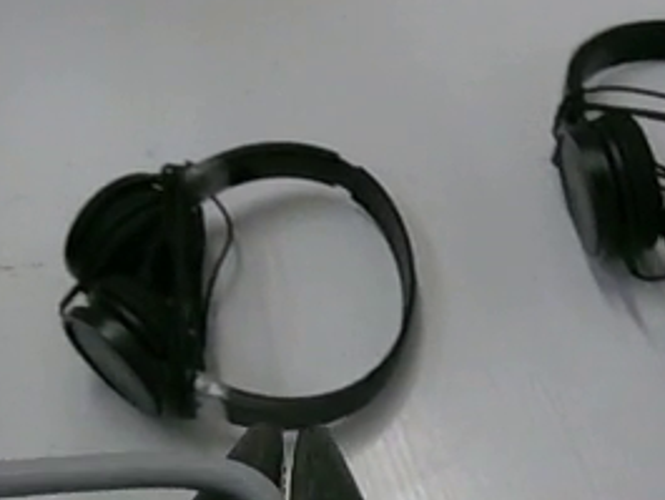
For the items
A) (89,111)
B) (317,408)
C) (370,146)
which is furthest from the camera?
(89,111)

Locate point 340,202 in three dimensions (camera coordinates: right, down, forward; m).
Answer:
(0.004, -0.025, 0.538)

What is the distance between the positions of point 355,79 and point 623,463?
0.911 feet

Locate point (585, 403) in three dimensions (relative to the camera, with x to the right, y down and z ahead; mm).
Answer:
(116, 70, 446)

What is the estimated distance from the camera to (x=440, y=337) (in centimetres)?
47.8

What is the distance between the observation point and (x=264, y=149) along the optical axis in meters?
0.512

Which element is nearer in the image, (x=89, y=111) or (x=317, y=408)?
(x=317, y=408)

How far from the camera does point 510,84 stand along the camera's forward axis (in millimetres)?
568

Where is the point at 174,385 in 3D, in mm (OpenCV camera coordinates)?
(-70, 60, 434)

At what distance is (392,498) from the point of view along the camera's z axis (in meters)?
0.430

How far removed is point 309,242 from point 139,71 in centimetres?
18.2

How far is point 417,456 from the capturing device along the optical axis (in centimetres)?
44.4

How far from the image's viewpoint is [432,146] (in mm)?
550

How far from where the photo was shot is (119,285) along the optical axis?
44.6 centimetres

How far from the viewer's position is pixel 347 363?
47.8 cm

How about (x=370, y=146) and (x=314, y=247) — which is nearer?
(x=314, y=247)

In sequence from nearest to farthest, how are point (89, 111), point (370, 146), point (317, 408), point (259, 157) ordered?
point (317, 408) → point (259, 157) → point (370, 146) → point (89, 111)

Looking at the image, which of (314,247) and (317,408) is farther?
(314,247)

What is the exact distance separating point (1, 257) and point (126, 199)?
117 mm

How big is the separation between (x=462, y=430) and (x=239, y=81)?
0.267 metres

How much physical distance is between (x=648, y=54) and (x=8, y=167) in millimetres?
376

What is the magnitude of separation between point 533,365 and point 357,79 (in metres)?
0.216

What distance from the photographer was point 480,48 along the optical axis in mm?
588
